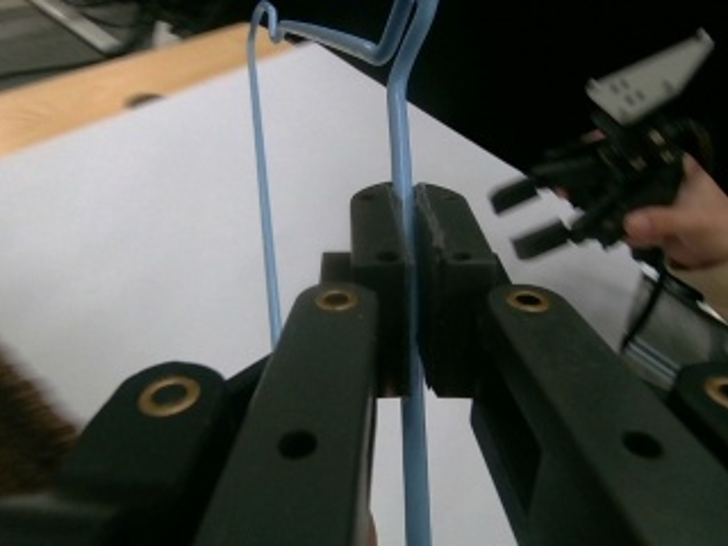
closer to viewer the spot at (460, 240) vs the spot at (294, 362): The spot at (294, 362)
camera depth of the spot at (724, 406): 6.0 cm
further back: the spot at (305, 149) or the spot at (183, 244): The spot at (305, 149)
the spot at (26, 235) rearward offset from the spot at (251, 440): 30.0 cm
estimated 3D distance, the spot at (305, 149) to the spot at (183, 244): 18.0 cm
